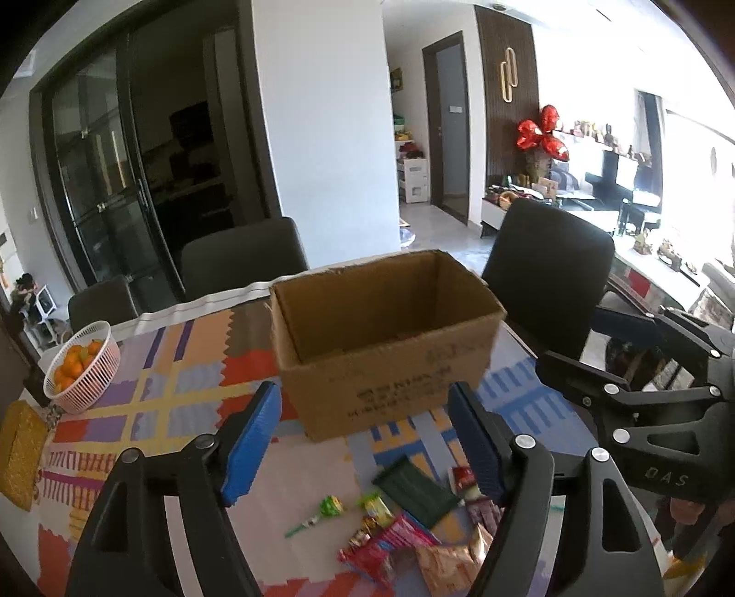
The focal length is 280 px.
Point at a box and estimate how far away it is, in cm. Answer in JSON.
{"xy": [353, 374], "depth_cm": 25.3}
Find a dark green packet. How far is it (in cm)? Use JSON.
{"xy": [402, 481], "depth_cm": 26.7}
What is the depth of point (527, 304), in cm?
72.3
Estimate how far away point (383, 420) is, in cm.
32.8
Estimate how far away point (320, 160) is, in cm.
119.0
